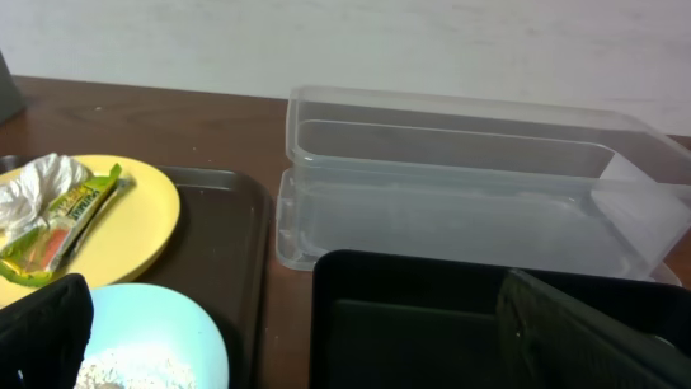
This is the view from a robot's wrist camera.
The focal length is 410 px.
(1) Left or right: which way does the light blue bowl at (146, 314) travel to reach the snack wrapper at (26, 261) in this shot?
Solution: Left
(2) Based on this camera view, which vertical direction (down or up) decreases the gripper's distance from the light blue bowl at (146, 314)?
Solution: Down
